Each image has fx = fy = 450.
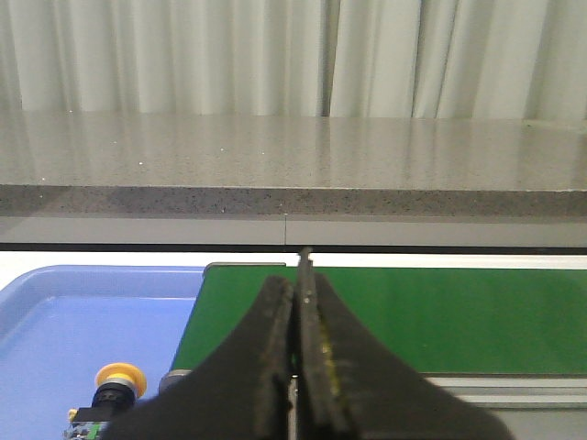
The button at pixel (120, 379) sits 34.6 cm from the camera.
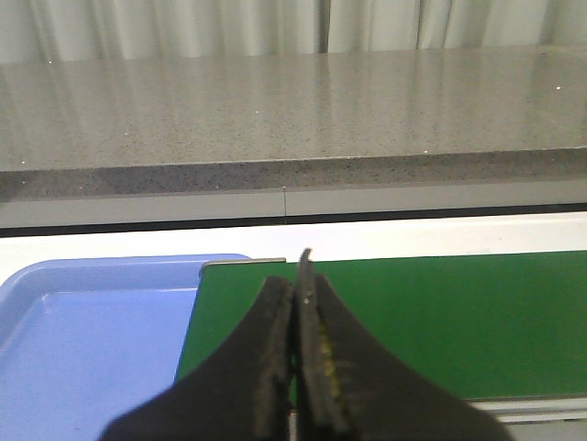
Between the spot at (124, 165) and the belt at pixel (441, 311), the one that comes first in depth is the belt at pixel (441, 311).
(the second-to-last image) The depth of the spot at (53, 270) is 50.7 cm.
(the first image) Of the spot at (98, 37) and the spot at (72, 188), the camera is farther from the spot at (98, 37).
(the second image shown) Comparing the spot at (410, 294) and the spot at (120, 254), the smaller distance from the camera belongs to the spot at (410, 294).
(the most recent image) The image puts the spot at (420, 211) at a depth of 59.5 cm.
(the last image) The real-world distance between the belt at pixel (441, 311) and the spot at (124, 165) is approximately 40.5 cm.
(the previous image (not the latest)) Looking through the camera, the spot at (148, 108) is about 115.0 cm away.
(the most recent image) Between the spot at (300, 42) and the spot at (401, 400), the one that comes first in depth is the spot at (401, 400).
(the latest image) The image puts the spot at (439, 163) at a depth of 55.4 cm.
